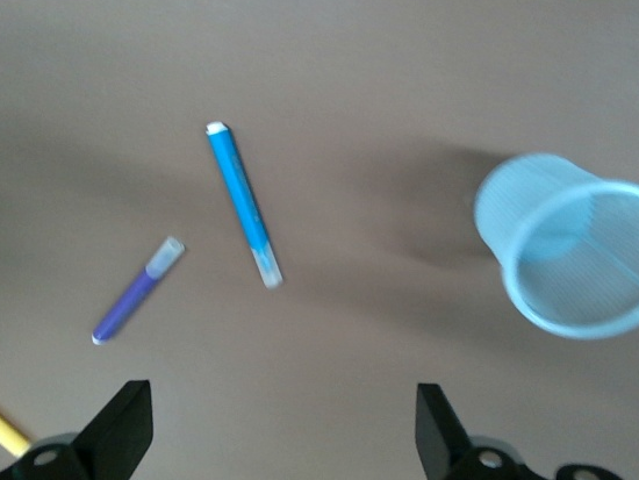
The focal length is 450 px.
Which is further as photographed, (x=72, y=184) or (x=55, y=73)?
(x=72, y=184)

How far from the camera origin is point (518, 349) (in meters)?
0.369

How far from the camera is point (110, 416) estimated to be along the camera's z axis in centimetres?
12.6

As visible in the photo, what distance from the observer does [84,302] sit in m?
0.404

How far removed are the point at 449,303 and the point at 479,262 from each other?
4.2 cm

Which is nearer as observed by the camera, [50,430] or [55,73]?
[55,73]

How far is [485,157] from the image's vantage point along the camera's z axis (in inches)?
12.42

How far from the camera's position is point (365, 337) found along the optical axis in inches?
15.04

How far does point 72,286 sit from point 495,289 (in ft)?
1.185

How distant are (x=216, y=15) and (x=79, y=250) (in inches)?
8.95

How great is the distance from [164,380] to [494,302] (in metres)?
0.305

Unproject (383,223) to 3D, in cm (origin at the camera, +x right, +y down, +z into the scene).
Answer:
(4.9, -1.2, 34.3)

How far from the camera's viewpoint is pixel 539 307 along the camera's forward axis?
0.870ft

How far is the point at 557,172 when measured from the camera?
26.3cm

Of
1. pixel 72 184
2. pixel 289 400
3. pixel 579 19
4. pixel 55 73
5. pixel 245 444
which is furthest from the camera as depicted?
pixel 245 444

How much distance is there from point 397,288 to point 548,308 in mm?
118

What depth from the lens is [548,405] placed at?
0.385 metres

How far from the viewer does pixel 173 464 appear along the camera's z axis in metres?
0.465

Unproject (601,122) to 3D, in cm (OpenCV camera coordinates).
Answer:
(18.9, -7.9, 29.8)

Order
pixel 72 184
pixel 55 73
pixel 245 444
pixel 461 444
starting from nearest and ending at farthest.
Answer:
pixel 461 444 → pixel 55 73 → pixel 72 184 → pixel 245 444

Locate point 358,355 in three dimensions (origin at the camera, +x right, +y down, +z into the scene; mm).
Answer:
(33, 99, 389)

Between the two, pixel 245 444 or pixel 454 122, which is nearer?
pixel 454 122

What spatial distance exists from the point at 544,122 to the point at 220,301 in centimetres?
28.5
